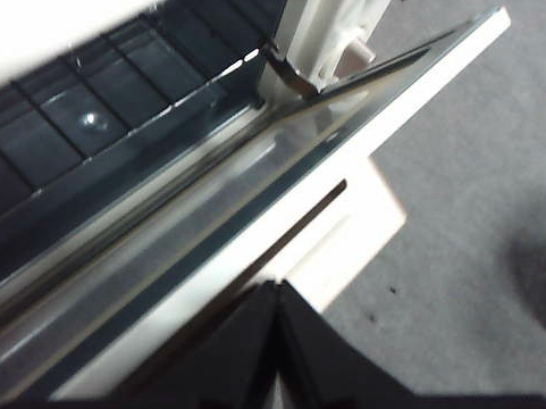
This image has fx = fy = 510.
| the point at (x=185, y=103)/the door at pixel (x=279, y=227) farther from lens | the point at (x=185, y=103) |
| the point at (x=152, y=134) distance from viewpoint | 11 inches |
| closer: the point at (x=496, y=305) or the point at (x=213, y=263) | the point at (x=213, y=263) |
